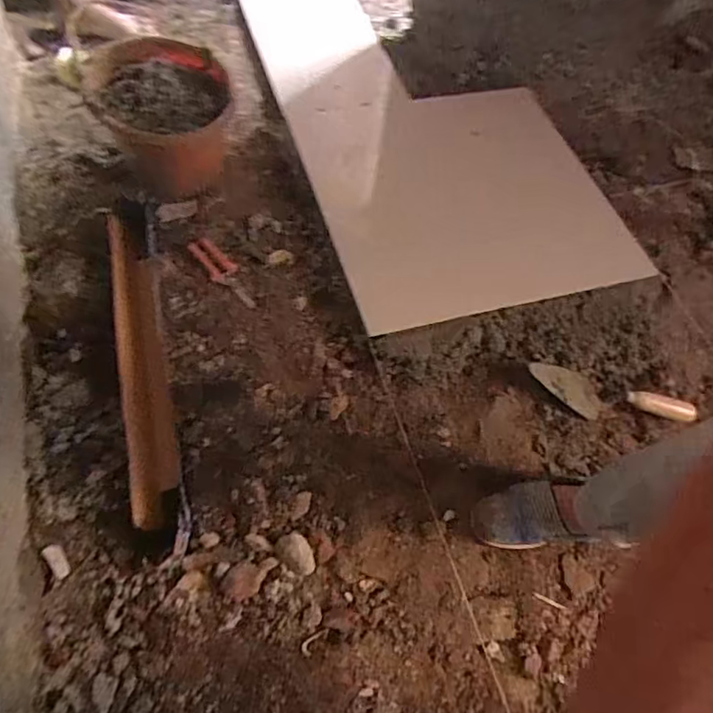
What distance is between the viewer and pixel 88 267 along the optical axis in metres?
1.116

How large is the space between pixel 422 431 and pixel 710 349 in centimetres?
56.3

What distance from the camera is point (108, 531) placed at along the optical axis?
0.866 meters

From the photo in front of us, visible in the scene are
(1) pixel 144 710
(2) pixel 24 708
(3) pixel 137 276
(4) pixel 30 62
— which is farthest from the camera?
(4) pixel 30 62

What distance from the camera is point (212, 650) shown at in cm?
77.9

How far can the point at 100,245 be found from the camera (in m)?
1.157

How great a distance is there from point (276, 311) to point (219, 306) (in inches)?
4.33

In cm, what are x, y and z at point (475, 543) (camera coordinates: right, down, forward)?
(17.9, 28.3, 86.5)

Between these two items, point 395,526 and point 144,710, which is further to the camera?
point 395,526

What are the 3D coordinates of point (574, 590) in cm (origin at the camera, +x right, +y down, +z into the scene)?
(31.3, 33.7, 82.6)

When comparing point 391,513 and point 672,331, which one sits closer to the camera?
point 391,513

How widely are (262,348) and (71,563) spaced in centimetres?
45.4

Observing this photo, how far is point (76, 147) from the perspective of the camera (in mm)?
1323

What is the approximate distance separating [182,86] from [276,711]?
1060 mm

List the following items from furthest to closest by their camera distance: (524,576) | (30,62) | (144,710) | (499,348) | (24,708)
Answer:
1. (30,62)
2. (499,348)
3. (524,576)
4. (144,710)
5. (24,708)

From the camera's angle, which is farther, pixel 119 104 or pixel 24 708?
pixel 119 104

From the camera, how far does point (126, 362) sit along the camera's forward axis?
1.004 meters

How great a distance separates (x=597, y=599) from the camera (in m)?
0.814

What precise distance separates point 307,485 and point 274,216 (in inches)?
23.38

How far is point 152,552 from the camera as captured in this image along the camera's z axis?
2.862 feet

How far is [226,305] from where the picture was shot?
43.33 inches

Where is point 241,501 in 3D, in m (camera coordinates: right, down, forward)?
(-0.178, 0.224, 0.884)

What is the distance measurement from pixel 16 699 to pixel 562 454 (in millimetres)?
808
